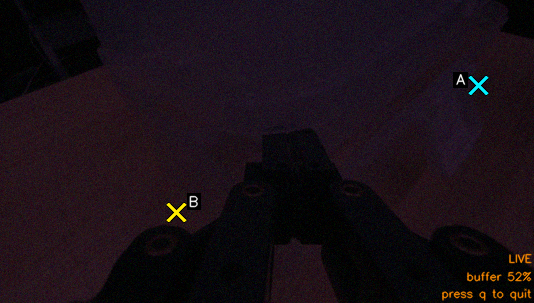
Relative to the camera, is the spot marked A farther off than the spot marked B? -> yep
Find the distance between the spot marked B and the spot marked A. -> about 399 mm
